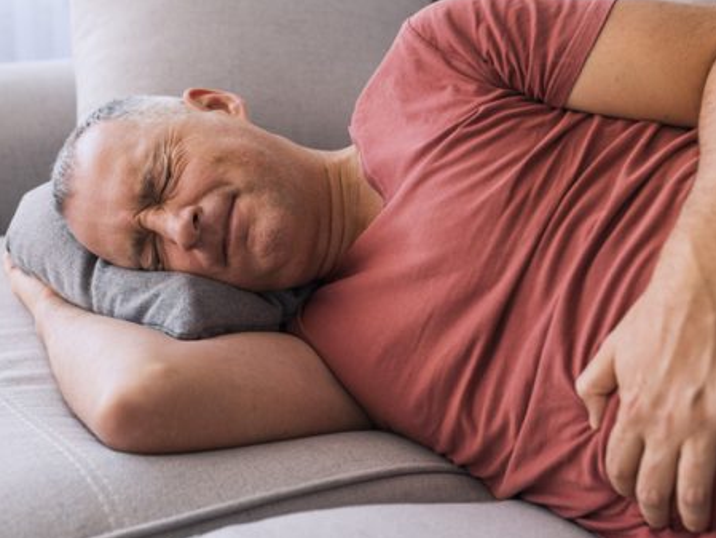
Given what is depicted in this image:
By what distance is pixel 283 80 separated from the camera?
193 cm

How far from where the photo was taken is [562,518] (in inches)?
46.7

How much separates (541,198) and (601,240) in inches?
3.8

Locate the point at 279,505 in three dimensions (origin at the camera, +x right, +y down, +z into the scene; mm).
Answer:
(-81, 245, 1170)

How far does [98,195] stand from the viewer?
144 cm

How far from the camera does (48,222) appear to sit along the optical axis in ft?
5.34

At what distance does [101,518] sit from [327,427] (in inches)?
12.3

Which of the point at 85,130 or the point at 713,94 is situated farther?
the point at 85,130

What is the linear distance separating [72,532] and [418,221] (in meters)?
0.52

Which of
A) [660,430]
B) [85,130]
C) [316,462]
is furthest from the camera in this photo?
[85,130]

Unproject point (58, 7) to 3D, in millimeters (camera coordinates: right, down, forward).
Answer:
(-764, -667, 2892)

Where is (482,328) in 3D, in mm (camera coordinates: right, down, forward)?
(137, 65, 1229)

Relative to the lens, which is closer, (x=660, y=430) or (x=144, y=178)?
(x=660, y=430)

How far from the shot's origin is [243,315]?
55.6 inches

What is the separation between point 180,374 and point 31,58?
73.0 inches

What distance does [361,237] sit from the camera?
1.39 m

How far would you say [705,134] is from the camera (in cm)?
120

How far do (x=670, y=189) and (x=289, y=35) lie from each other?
95 centimetres

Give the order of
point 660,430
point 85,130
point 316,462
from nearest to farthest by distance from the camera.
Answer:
1. point 660,430
2. point 316,462
3. point 85,130

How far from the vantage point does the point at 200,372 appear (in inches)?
50.4

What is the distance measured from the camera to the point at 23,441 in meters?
1.22

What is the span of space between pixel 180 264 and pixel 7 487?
1.30 ft

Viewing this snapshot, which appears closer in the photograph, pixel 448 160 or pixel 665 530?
pixel 665 530
